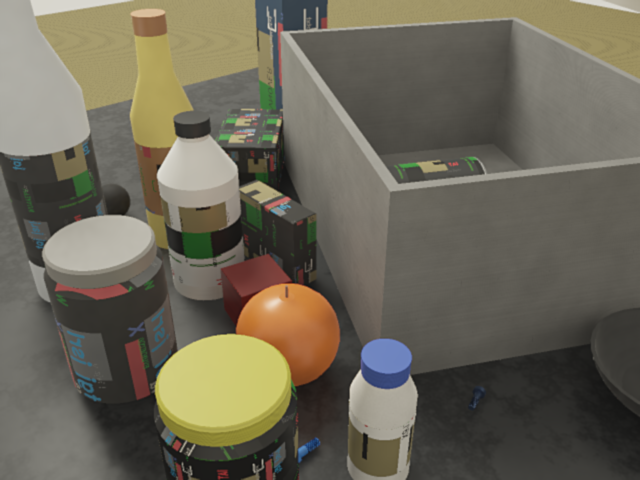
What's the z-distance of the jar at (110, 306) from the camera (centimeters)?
42.8
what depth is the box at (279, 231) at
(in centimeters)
58.4
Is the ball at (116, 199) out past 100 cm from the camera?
No
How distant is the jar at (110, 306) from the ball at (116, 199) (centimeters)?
28.7
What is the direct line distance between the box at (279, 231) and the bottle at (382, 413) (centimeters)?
24.3
